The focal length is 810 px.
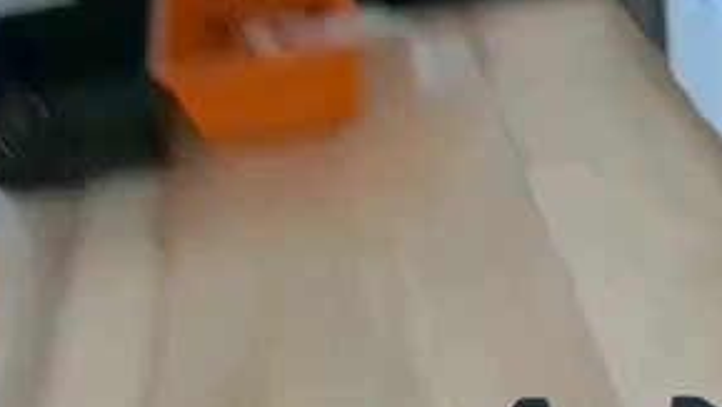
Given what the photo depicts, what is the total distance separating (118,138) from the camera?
0.479 m

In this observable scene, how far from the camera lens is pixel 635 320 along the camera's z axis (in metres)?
0.333

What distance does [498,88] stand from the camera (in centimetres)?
50.3

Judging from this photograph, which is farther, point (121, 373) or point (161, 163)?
point (161, 163)

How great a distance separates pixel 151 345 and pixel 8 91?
0.812ft

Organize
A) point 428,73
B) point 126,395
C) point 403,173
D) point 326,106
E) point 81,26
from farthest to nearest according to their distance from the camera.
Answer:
point 81,26 → point 428,73 → point 326,106 → point 403,173 → point 126,395

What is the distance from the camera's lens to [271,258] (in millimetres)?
416

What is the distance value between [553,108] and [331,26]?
6.69 inches

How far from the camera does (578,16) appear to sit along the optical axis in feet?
1.827

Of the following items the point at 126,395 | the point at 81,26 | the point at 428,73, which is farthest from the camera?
the point at 81,26

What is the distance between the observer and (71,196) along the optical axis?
0.494 meters

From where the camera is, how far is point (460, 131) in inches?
18.63

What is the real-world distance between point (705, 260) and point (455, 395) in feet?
0.443

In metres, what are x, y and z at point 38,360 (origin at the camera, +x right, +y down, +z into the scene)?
(-0.141, 0.072, 0.392)

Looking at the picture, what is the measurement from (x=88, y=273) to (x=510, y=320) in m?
0.216

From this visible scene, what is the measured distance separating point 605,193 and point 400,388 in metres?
0.154

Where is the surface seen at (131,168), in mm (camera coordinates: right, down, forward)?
(-126, -18, 496)

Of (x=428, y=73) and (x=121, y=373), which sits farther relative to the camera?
(x=428, y=73)

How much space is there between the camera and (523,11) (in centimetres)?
57.6

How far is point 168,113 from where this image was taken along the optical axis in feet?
1.671

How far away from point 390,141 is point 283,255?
0.104m

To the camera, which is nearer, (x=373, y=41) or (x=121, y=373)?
(x=121, y=373)

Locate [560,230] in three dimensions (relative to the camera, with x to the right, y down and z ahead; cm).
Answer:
(9.8, 1.3, 38.8)
